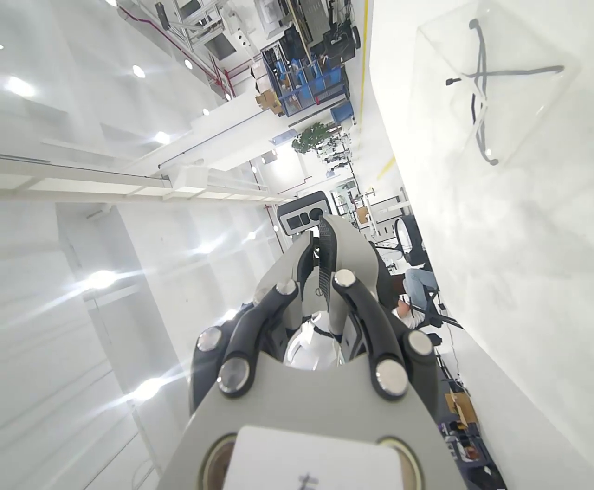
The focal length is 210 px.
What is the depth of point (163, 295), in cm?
401.8
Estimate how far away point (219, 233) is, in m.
5.41
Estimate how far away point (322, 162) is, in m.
6.68
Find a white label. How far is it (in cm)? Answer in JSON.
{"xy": [269, 458], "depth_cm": 4.5}
